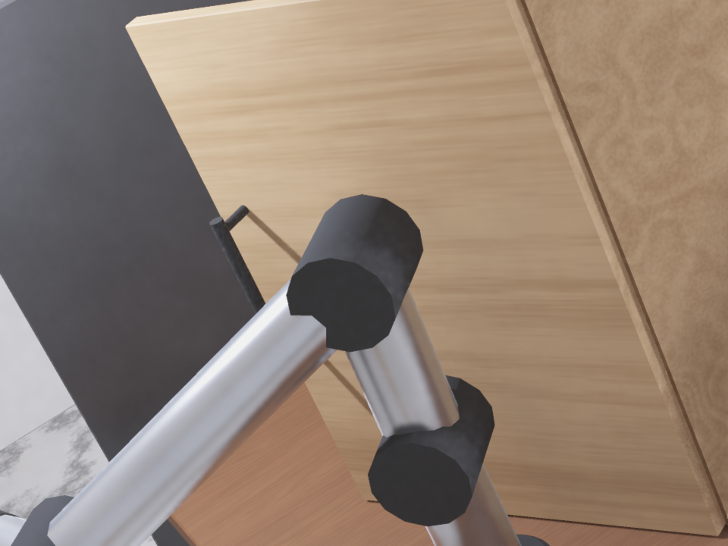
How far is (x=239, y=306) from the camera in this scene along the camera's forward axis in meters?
1.769

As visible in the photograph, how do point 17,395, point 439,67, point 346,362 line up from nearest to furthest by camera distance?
1. point 439,67
2. point 346,362
3. point 17,395

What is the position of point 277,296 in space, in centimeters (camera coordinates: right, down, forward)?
(-5.6, 1.6, 119.1)

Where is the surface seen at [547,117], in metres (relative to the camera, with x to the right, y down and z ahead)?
(0.116, -0.098, 1.148)

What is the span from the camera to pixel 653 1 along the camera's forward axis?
1.160 m

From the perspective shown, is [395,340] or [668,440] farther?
[668,440]

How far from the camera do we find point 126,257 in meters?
1.705

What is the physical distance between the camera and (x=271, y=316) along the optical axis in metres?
1.185

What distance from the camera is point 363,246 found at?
45.50 inches

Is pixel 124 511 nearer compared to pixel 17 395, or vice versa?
pixel 124 511

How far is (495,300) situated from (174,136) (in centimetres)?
51.6

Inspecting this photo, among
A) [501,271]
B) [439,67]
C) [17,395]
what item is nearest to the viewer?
[439,67]

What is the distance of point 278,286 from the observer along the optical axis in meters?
1.408

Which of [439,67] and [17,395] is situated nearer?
[439,67]

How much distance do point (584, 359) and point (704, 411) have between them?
9.2cm

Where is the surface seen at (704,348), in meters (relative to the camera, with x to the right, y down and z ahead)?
(0.235, 0.052, 1.253)

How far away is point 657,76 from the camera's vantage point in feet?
3.861

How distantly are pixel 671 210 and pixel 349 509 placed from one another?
1.473ft

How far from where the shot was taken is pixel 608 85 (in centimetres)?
116.2

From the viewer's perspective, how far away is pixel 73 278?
66.48 inches

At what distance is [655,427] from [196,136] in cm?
39.9

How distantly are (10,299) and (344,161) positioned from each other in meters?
2.019

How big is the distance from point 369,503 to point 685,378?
363mm
